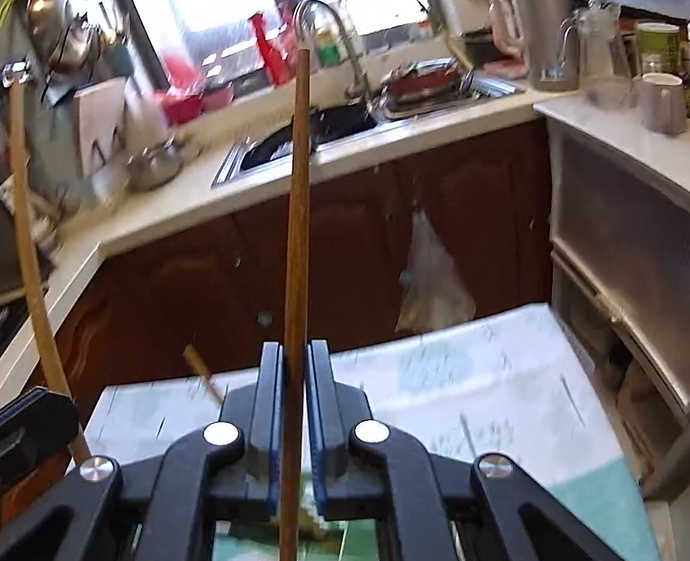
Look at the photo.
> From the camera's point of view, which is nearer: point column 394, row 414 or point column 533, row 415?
Point column 533, row 415.
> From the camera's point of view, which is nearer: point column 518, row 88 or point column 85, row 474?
Point column 85, row 474.
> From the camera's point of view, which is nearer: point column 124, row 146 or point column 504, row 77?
Point column 504, row 77.
